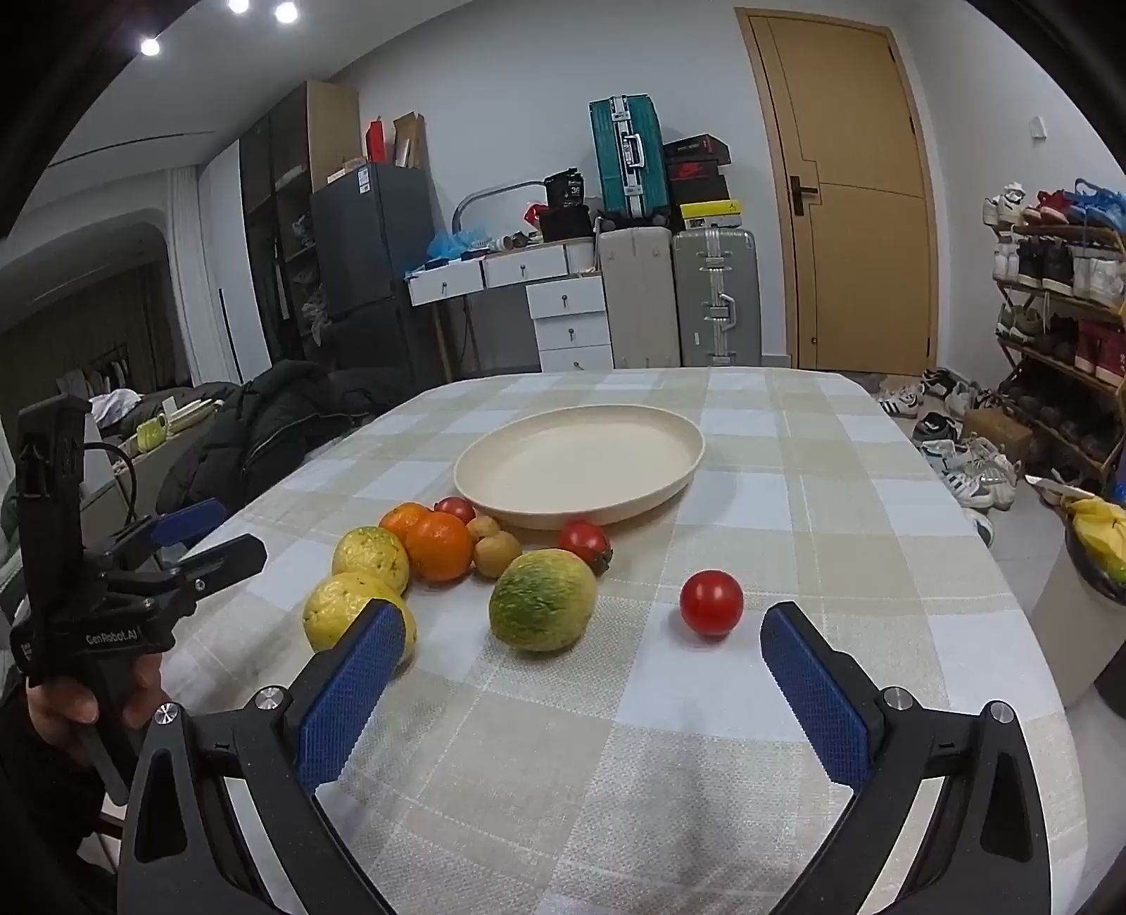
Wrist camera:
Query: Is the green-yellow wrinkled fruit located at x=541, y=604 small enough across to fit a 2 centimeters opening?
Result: No
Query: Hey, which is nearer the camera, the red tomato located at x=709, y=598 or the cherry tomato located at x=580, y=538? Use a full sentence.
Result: Of the red tomato located at x=709, y=598 and the cherry tomato located at x=580, y=538, the lower depth value goes to the red tomato.
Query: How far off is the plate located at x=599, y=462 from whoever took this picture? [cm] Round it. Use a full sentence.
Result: Looking through the camera, the plate located at x=599, y=462 is about 36 centimeters away.
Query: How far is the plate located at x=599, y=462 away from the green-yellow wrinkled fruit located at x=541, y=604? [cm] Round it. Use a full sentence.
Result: The vector from the plate located at x=599, y=462 to the green-yellow wrinkled fruit located at x=541, y=604 has a length of 20 centimeters.
